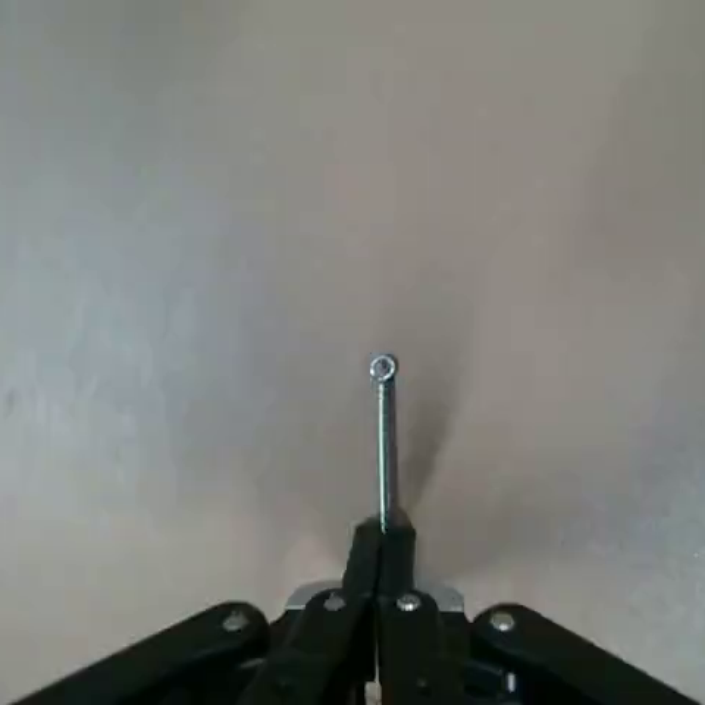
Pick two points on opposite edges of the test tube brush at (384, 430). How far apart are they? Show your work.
Actual span ≈ 4.6 cm
Edges: (383, 354), (387, 529)
Span in pixels = √((387 − 383)² + (529 − 354)²) = 175 px
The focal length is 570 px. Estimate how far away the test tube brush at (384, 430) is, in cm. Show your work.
Depth = focal length × actual span ÷ span in pixels = 570 × 4.6 ÷ 175 = 15.0 cm
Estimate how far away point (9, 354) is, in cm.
15.7
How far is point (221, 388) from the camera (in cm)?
15.6
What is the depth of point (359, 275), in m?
0.149
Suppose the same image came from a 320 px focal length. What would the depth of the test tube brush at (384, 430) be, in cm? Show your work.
Depth = focal length × actual span ÷ span in pixels = 320 × 4.6 ÷ 175 = 8.4 cm
